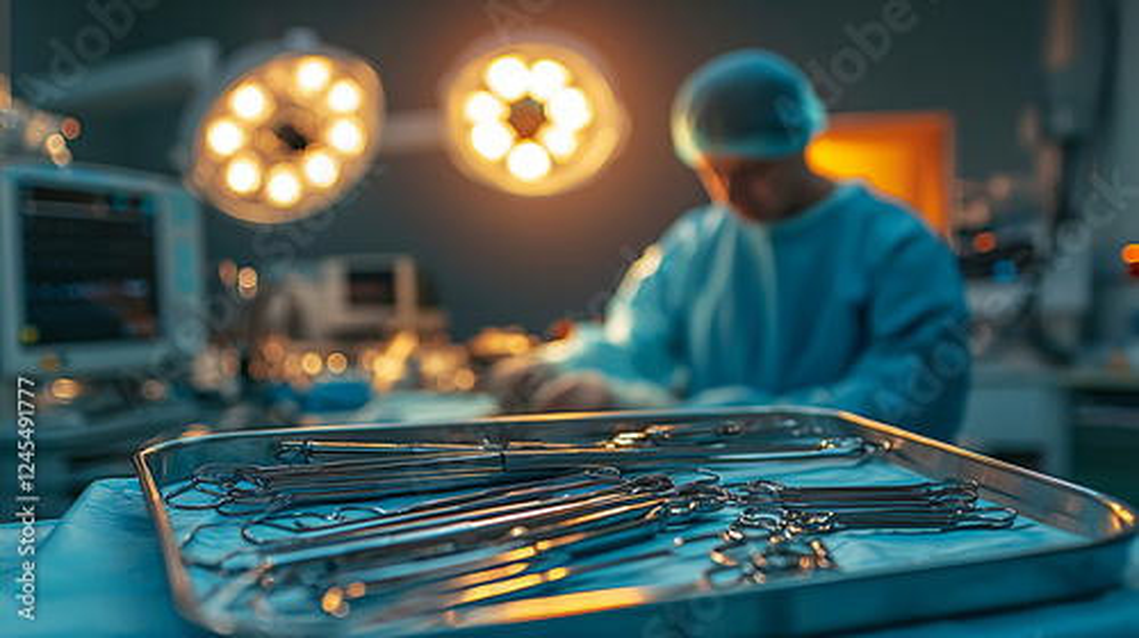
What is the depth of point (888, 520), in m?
0.479
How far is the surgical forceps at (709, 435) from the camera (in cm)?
71.5
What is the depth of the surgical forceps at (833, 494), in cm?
51.1
